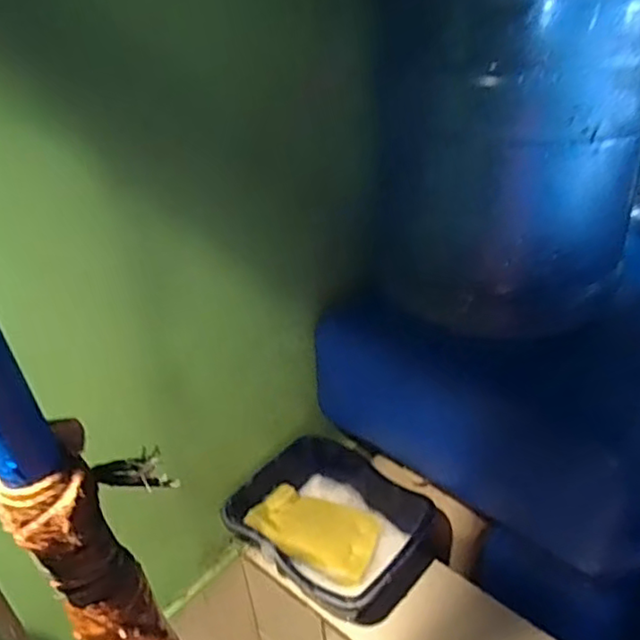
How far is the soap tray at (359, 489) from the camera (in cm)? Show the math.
Edges: (266, 462), (413, 586)
True size ≈ 22.0 cm
Size in the image = √((413 - 266)² + (586 - 462)²) = 192 px
Focal length ≈ 620 px
Depth = focal length · true size / size in the image = 620 · 22.0 / 192 = 71.0 cm
